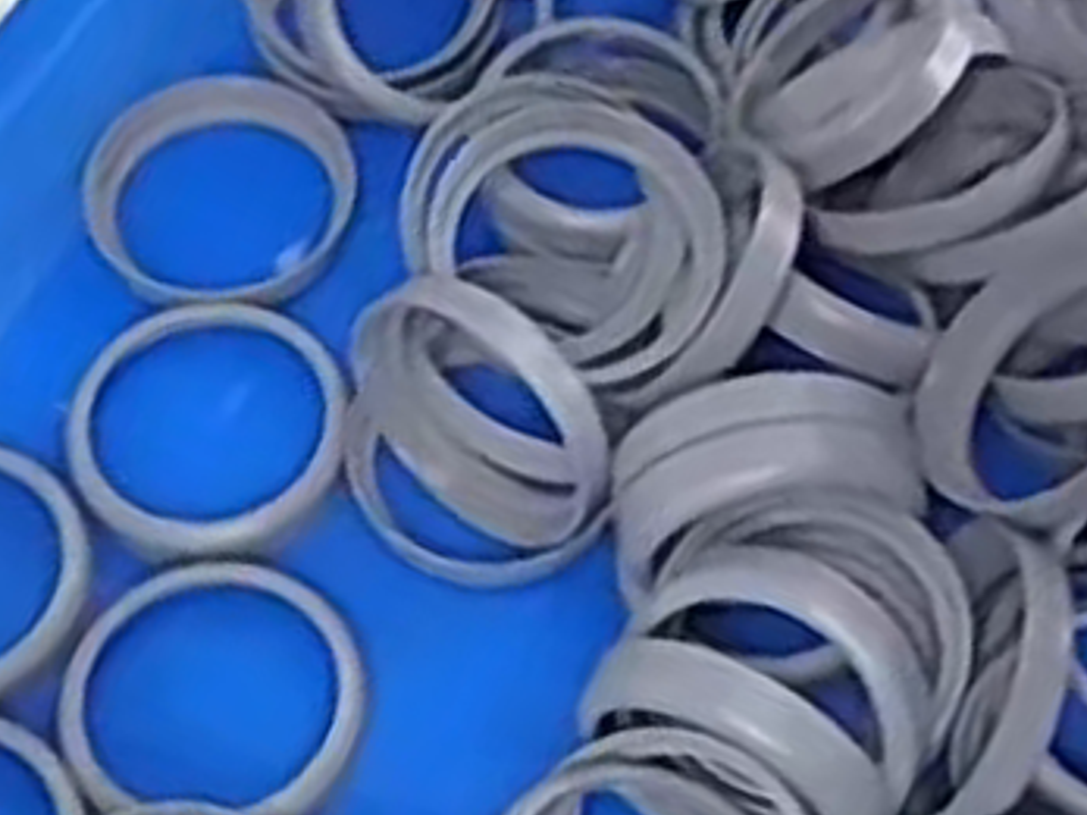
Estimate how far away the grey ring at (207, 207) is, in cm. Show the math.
Edges: (79, 189), (360, 189)
Physical size: about 6.3 cm
Size in the image = 360 - 79 = 281 px
Focal length: about 2150 px
Depth = focal length * physical size / size in the image = 2150 * 6.3 / 281 = 48.2 cm
